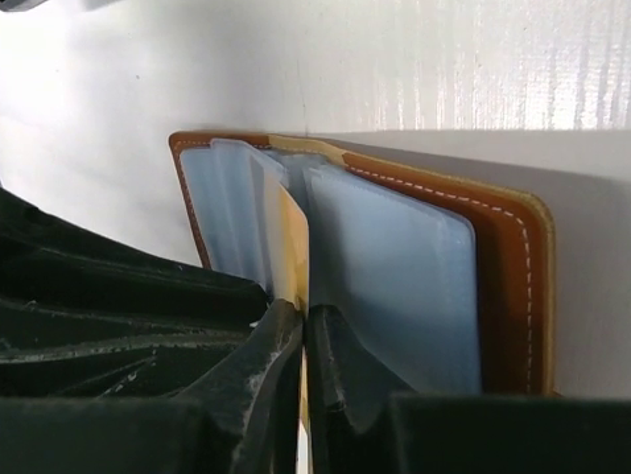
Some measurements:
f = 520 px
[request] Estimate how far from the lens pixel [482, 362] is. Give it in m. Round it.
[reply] 0.11 m
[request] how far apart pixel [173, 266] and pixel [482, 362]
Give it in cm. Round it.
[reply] 11 cm
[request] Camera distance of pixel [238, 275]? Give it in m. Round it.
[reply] 0.19 m
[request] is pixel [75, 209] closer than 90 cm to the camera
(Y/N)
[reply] Y
